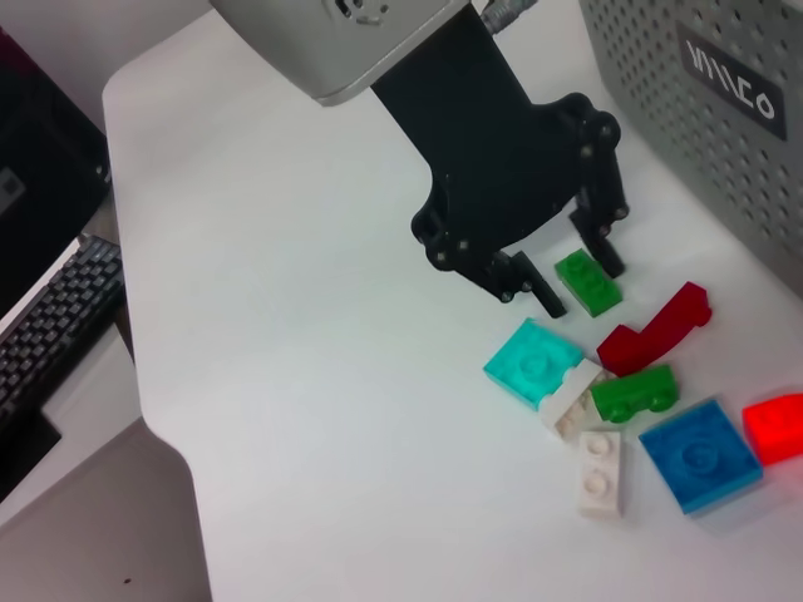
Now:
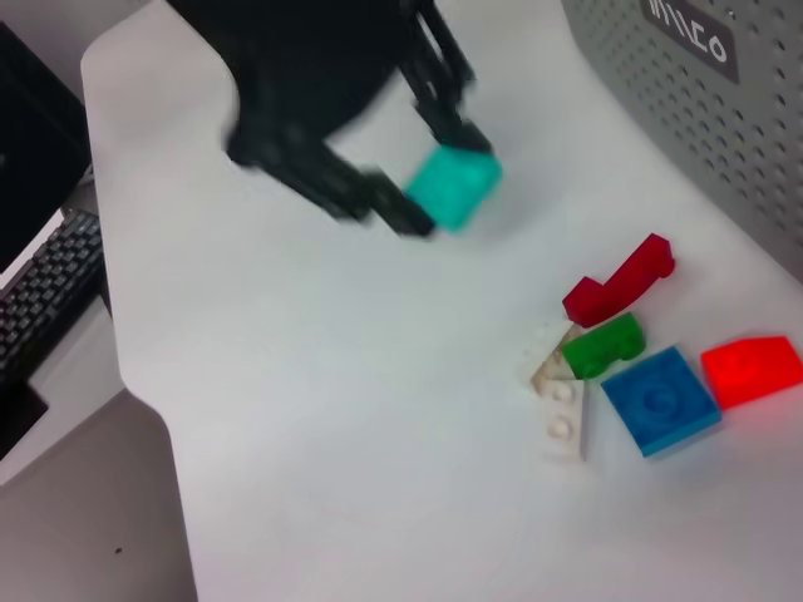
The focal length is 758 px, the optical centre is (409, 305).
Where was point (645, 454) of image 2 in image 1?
[686, 511]
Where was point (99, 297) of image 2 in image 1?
[114, 326]
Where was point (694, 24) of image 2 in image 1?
[740, 80]
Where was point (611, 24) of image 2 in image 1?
[646, 71]
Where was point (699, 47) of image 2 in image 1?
[744, 102]
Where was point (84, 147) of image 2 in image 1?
[104, 175]
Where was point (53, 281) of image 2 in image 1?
[68, 308]
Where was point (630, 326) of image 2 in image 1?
[667, 379]
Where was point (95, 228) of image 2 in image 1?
[112, 256]
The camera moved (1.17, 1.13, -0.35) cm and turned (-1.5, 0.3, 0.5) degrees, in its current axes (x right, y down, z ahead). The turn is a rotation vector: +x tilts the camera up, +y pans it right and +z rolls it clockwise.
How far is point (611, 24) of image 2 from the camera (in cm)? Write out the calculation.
Same point in image 1: (646, 71)
Lens distortion: small
Without the rotation = (646, 71) rotated by (1.5, -0.3, -0.5) degrees = (641, 47)
Disparity in x = 641 − 611 = 30 px
Pixels from centre = 641 − 409 = 232 px
Depth = (focal length × move right − pixels from centre × move ahead) / disparity = (758 × 1.17 − 232 × (-0.35)) / 30 = (886.86 − (-81.2)) / 30 = 968.06 / 30 = 32.3 cm
